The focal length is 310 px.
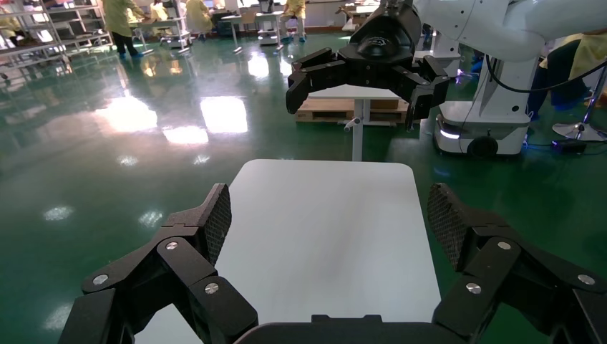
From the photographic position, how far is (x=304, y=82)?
323mm

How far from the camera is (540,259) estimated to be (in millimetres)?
100

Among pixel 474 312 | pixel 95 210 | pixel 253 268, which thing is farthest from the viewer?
pixel 95 210

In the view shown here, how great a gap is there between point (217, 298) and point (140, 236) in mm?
2060

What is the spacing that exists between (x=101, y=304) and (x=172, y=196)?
2.255 meters

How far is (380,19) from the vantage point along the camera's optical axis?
1.069 feet

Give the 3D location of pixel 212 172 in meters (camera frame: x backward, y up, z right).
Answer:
(-2.399, 0.026, -0.703)

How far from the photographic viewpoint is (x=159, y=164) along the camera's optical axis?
97.81 inches

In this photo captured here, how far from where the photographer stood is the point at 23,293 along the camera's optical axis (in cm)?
154.7

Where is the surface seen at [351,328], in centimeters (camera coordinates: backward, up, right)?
(-7.2, -3.6, 1.1)

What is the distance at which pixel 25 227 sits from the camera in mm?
1899

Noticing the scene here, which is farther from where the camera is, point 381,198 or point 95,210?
point 95,210

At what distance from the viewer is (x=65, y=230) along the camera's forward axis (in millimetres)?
1889

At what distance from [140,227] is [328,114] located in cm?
182.2

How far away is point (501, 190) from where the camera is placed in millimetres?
1913

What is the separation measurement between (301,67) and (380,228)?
0.529 metres

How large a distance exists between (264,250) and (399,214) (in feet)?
1.175

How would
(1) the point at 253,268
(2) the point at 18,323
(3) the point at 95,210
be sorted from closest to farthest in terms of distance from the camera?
(1) the point at 253,268 < (2) the point at 18,323 < (3) the point at 95,210

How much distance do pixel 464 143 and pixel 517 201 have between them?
538mm

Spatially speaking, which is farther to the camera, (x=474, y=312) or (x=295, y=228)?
(x=295, y=228)

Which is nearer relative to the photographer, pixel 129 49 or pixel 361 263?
pixel 361 263

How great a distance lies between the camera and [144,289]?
0.322 feet

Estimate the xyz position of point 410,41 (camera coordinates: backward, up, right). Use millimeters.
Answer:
(-329, 142, 113)
